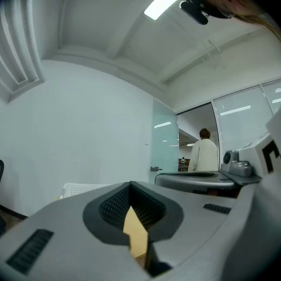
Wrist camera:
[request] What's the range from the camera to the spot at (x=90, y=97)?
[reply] 943 millimeters.
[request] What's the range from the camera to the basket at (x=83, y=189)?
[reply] 424 millimeters.
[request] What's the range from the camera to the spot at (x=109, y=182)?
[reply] 993 millimeters.
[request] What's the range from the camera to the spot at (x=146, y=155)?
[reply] 1400 millimeters.
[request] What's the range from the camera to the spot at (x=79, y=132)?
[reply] 836 millimeters.
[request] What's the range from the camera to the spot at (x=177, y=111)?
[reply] 2055 millimeters.
